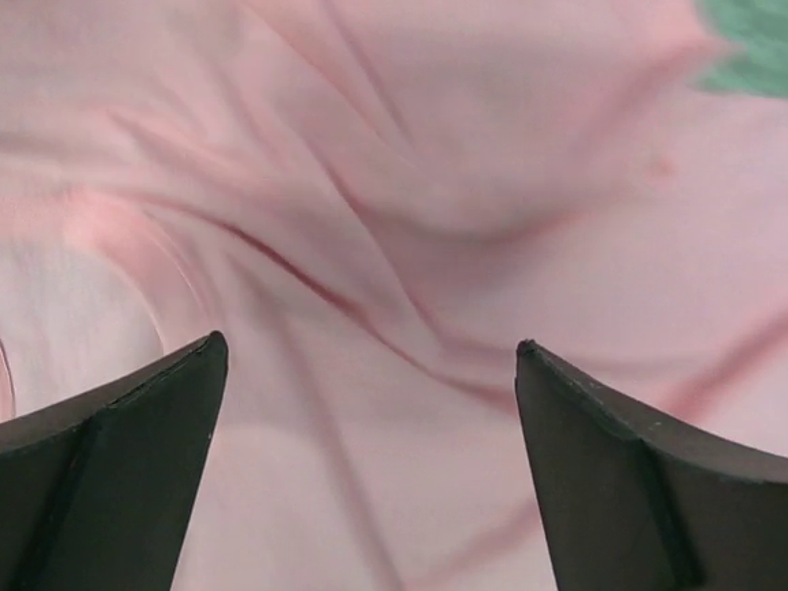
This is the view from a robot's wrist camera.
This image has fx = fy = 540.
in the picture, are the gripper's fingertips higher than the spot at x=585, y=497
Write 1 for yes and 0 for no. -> 1.
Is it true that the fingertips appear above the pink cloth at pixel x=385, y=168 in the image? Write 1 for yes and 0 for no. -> 0.
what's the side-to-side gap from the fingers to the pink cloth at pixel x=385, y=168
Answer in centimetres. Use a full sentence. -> Laterally, the pink cloth at pixel x=385, y=168 lies away from the gripper tips by 0.3 cm to the right.
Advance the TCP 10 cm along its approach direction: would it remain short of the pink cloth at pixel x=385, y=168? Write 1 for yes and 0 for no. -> 0
